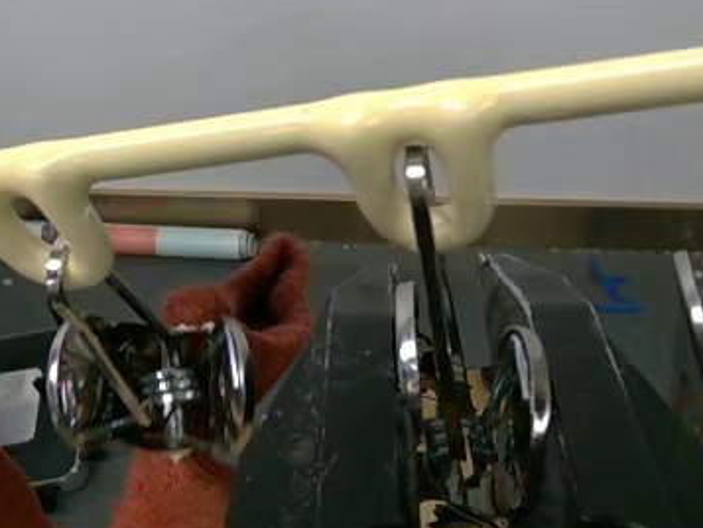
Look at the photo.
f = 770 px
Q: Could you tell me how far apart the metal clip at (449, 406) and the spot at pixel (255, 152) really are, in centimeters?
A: 4 cm
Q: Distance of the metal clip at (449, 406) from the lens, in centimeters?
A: 9 cm
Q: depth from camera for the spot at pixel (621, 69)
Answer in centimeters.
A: 8 cm
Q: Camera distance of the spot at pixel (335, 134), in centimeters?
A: 9 cm
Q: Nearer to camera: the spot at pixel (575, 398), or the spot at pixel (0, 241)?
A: the spot at pixel (575, 398)
